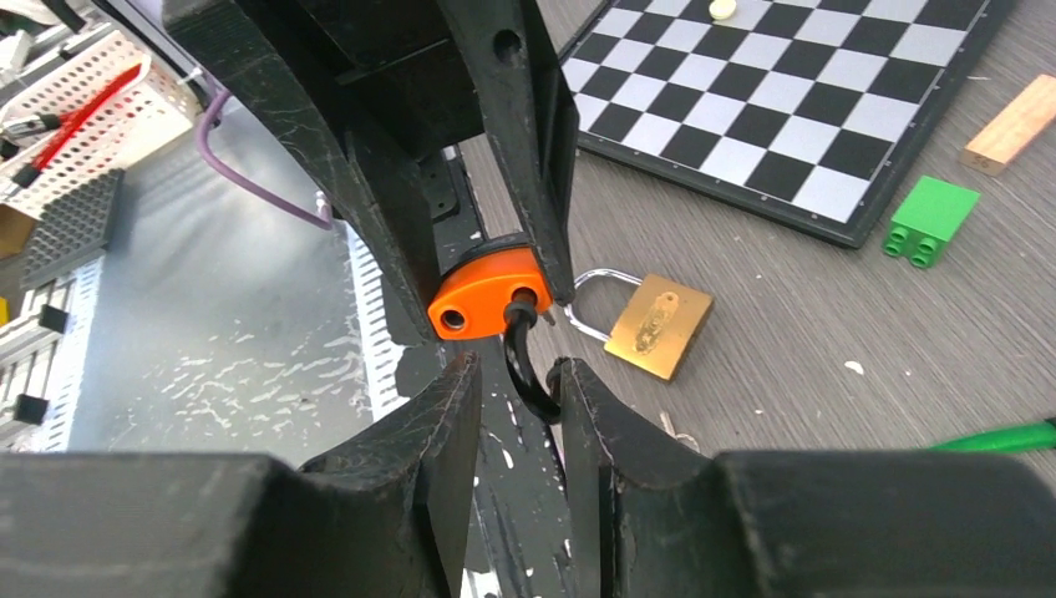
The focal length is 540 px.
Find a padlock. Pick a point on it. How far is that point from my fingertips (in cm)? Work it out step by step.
Where the fingertips would meet: pixel (519, 362), depth: about 14.9 cm
Padlock: pixel (665, 314), depth: about 36.0 cm
Ahead = object depth - fingertip depth = 36.0 - 14.9 = 21.1 cm
Right of the fingertips: about 9.3 cm
Down from the fingertips: about -0.8 cm
Total distance = sqrt(ahead^2 + right^2 + down^2) = sqrt(21.1^2 + 9.3^2 + (-0.8)^2) = 23.1 cm
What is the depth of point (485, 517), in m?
0.356
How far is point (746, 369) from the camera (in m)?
0.344
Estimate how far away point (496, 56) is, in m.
0.145
